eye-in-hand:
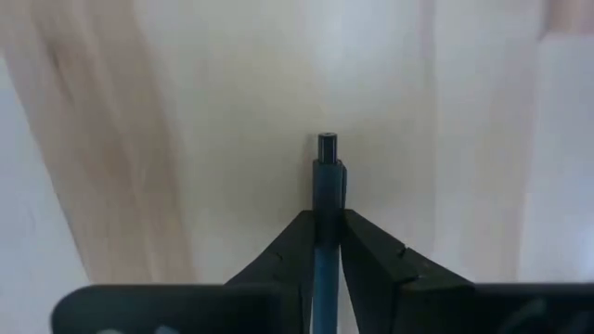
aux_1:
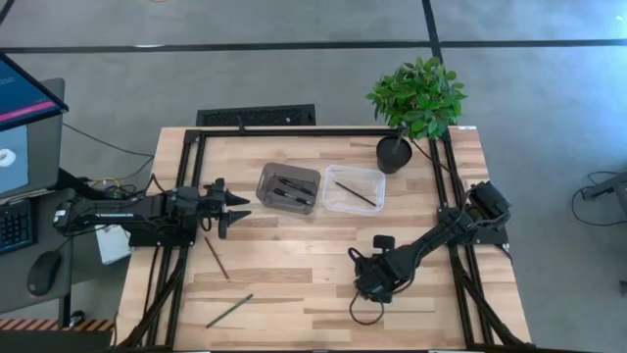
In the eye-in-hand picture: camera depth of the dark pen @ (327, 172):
0.097 m
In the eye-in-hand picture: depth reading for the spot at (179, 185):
0.103 m
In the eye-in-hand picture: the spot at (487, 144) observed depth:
0.119 m
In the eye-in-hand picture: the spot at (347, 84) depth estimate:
0.103 m
